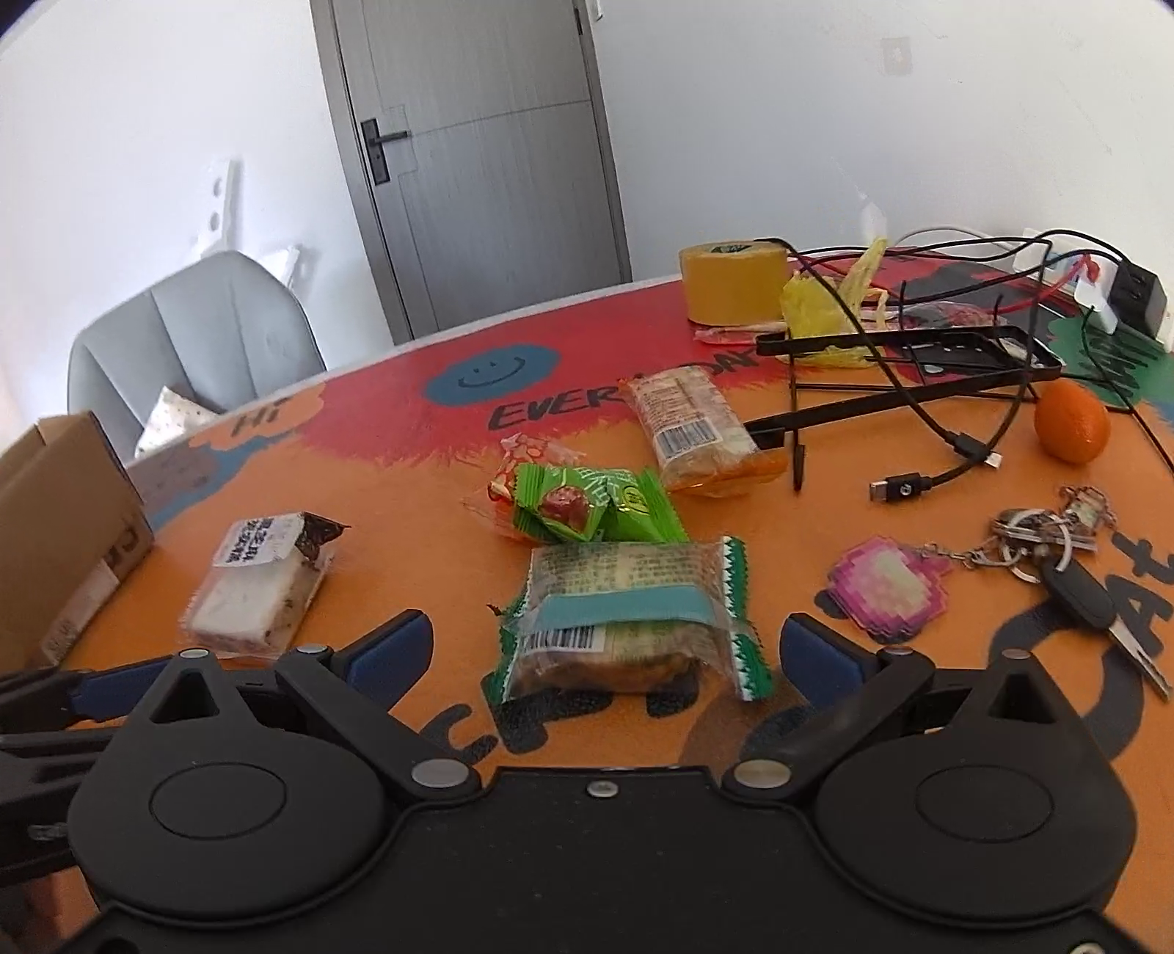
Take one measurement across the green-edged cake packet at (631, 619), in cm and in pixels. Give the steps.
Real size ≈ 7.8 cm
Endpoints: (499, 622), (746, 618)
Apparent size = sqrt((746 - 499)^2 + (622 - 618)^2) = 247 px
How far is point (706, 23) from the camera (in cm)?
81.4
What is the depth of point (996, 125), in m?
0.391
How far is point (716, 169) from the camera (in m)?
1.056
